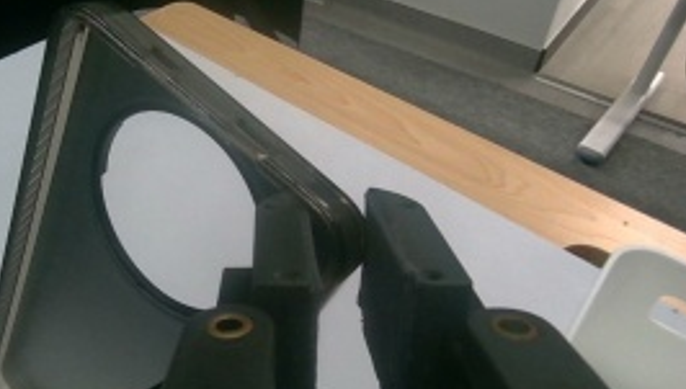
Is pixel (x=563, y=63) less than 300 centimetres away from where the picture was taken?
Yes.
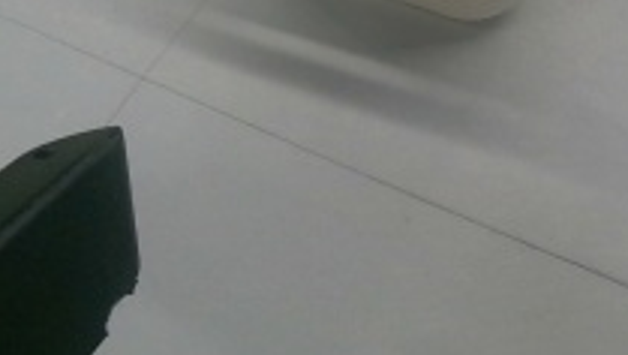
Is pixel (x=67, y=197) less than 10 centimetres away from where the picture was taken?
Yes.
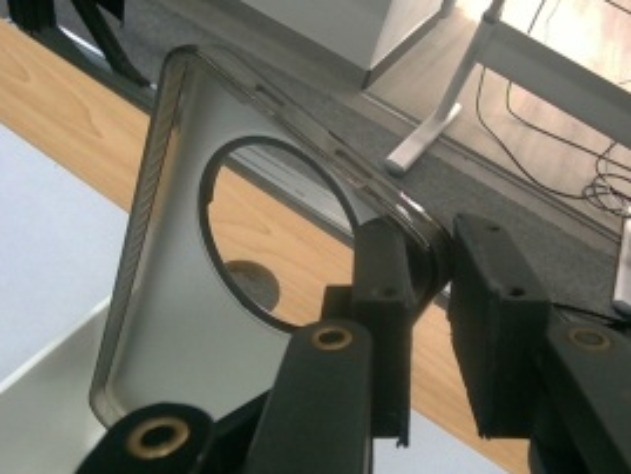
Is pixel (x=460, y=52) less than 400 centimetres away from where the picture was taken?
Yes.
